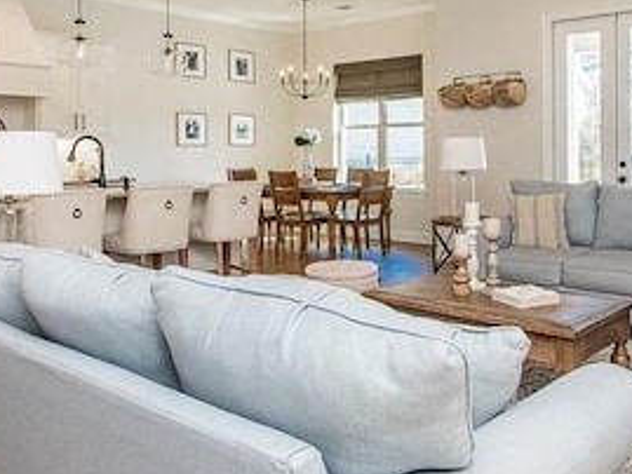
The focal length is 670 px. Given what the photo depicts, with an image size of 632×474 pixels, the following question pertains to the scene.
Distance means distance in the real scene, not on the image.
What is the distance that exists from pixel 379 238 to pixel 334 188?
125 cm

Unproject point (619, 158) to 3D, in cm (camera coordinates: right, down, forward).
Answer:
(261, -67, 532)

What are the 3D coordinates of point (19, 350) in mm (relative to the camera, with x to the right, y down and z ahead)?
(-649, 246, 1667)

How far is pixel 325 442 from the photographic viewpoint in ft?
3.59

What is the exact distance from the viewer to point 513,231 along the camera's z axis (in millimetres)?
4532

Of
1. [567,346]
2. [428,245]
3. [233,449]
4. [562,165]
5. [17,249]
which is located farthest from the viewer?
[428,245]

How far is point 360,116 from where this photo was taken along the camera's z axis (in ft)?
28.2

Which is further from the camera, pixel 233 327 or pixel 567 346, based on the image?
pixel 567 346

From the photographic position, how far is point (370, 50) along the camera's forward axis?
8.25m

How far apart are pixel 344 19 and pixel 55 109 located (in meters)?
3.55

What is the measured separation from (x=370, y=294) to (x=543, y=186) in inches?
76.1

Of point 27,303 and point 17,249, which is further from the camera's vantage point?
point 17,249

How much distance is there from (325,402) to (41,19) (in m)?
6.96

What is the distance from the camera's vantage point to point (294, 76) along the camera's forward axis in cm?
908

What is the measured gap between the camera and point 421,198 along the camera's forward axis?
8.03 metres

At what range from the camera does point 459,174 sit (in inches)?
256

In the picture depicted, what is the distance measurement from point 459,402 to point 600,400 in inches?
18.6

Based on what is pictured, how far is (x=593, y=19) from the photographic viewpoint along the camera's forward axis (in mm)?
5353

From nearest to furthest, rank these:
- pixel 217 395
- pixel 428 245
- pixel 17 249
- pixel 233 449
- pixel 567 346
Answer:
pixel 233 449 → pixel 217 395 → pixel 17 249 → pixel 567 346 → pixel 428 245

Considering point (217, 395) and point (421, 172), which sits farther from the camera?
point (421, 172)

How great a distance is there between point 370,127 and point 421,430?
7711mm

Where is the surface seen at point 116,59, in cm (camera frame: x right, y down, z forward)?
(-210, -196, 750)

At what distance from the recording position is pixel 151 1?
7598 millimetres
